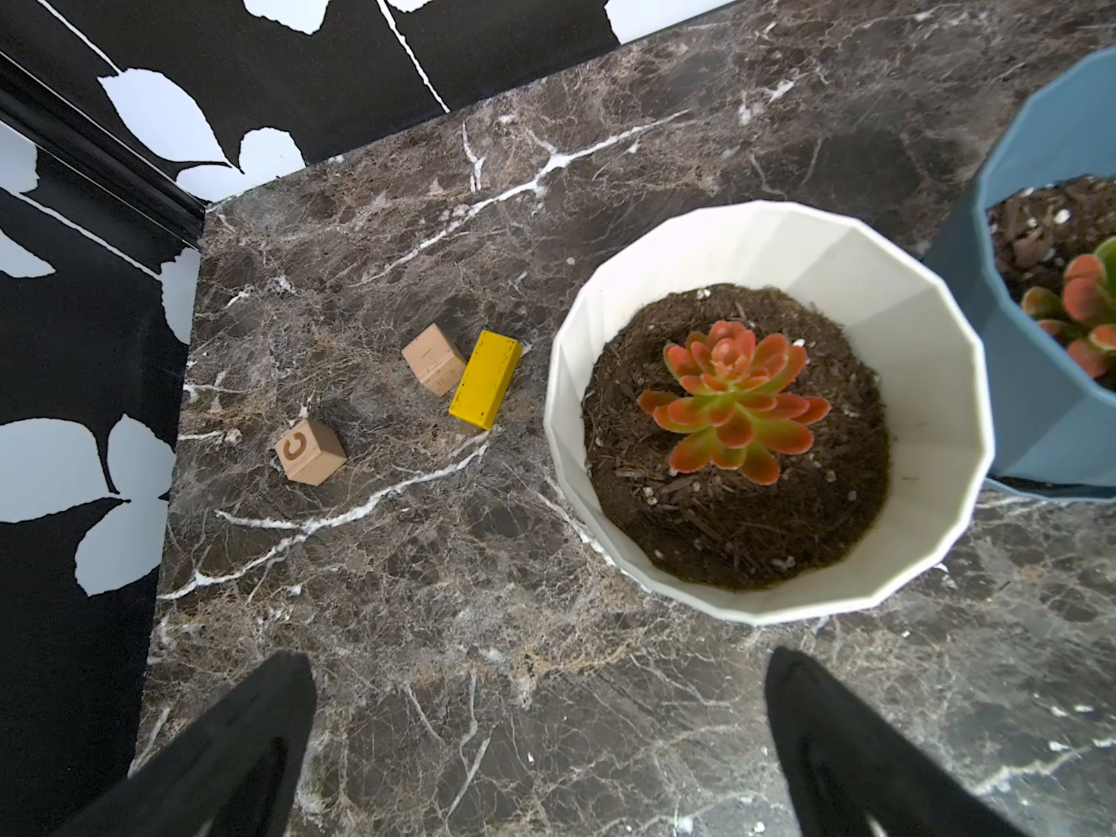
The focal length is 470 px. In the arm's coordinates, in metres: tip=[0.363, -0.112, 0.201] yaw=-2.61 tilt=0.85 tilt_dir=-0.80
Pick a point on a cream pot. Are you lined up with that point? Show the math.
Cream pot: pixel (952, 405)
Where the gripper would land if it went straight down: (622, 618)
Gap right in the picture ≈ 0.119 m
Gap up in the picture ≈ 0.066 m
Picture right, in the arm's axes = (cos(yaw), sin(yaw)) = (cos(-2.61), sin(-2.61)) = (-0.862, -0.507)
Picture up, in the arm's axes = (-sin(yaw), cos(yaw)) = (0.507, -0.862)
Move = gap right × picture right + gap up × picture up = 0.119 × (-0.862, -0.507) + 0.066 × (0.507, -0.862) = (-0.069, -0.117) m
Target = tip + move = (0.363, -0.112) + (-0.069, -0.117) = (0.294, -0.229) m
Distance to move = √((-0.069)² + (-0.117)²) = 0.136 m
Lined up (within 0.02 m)? 0.136 ≥ 0.02, so no
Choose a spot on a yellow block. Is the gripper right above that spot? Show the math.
Yellow block: pixel (485, 379)
Where the gripper would land if it went straight down: (622, 618)
Gap right in the picture ≈ -0.080 m
Gap up in the picture ≈ 0.138 m
Picture right, in the arm's axes = (cos(yaw), sin(yaw)) = (cos(-2.61), sin(-2.61)) = (-0.862, -0.507)
Picture up, in the arm's axes = (-sin(yaw), cos(yaw)) = (0.507, -0.862)
Move = gap right × picture right + gap up × picture up = -0.080 × (-0.862, -0.507) + 0.138 × (0.507, -0.862) = (0.139, -0.078) m
Target = tip + move = (0.363, -0.112) + (0.139, -0.078) = (0.502, -0.190) m
Distance to move = √(0.139² + (-0.078)²) = 0.159 m
Lined up (within 0.02 m)? 0.159 ≥ 0.02, so no
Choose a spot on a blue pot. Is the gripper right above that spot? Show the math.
Blue pot: pixel (1074, 145)
Where the gripper would land if it went straight down: (622, 618)
Gap right in the picture ≈ 0.197 m
Gap up in the picture ≈ 0.169 m
Picture right, in the arm's axes = (cos(yaw), sin(yaw)) = (cos(-2.61), sin(-2.61)) = (-0.862, -0.507)
Picture up, in the arm's axes = (-sin(yaw), cos(yaw)) = (0.507, -0.862)
Move = gap right × picture right + gap up × picture up = 0.197 × (-0.862, -0.507) + 0.169 × (0.507, -0.862) = (-0.084, -0.246) m
Target = tip + move = (0.363, -0.112) + (-0.084, -0.246) = (0.279, -0.358) m
Distance to move = √((-0.084)² + (-0.246)²) = 0.260 m
Lined up (within 0.02 m)? 0.260 ≥ 0.02, so no
